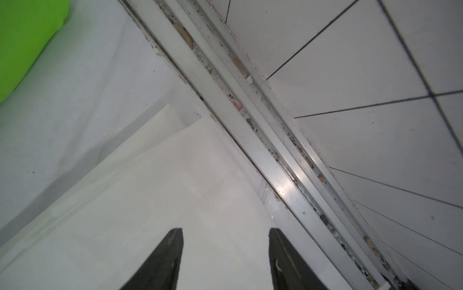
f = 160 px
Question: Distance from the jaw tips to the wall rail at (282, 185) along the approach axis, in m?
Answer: Approx. 0.081 m.

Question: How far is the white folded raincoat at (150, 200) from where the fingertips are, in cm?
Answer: Approx. 9.2 cm.

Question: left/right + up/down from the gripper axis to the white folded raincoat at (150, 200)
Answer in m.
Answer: 0.072 m to the left, then 0.024 m down.

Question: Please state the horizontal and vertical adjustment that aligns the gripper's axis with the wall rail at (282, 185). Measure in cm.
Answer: 6.2 cm to the right, then 3.1 cm down.

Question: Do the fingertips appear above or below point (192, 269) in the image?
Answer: Above.

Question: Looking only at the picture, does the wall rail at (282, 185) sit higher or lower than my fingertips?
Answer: Higher.

